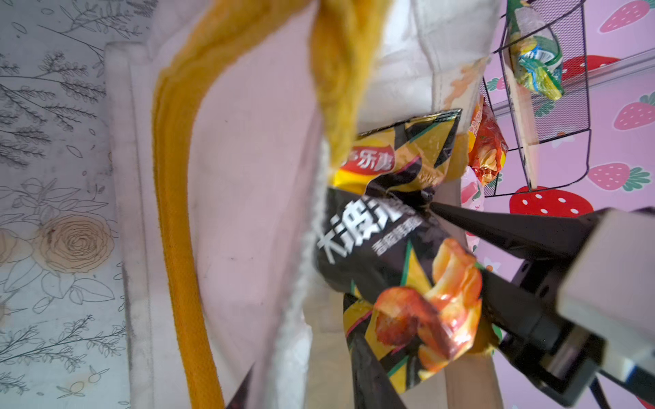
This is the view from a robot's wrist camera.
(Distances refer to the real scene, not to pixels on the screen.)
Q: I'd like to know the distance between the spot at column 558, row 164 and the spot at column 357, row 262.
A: approx. 85.0cm
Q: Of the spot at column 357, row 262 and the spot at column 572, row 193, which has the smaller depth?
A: the spot at column 357, row 262
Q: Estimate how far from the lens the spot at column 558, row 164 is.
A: approx. 64.1cm
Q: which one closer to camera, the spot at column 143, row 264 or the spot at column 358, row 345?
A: the spot at column 358, row 345
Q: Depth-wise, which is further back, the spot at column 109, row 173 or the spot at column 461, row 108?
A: the spot at column 109, row 173
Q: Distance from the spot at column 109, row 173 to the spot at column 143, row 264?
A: approx. 7.1cm
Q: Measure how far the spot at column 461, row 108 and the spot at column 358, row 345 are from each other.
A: approx. 15.2cm
